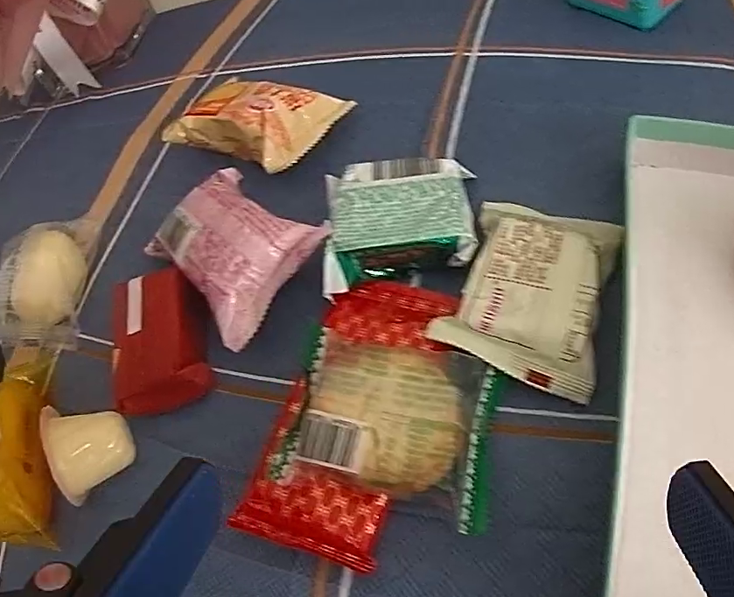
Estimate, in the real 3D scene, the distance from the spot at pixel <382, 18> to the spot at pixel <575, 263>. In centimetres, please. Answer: ~26.2 cm
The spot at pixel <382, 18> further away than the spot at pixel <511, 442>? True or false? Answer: true
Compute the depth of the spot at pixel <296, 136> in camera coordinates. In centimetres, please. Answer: ~27.8 cm
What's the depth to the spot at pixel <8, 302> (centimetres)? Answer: ~26.3 cm
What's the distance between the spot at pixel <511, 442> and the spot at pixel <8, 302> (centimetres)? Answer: ~27.8 cm
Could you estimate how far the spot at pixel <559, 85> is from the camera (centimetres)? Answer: ~27.7 cm
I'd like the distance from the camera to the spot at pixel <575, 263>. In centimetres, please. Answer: ~20.1 cm
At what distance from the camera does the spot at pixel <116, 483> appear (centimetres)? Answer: ~22.4 cm
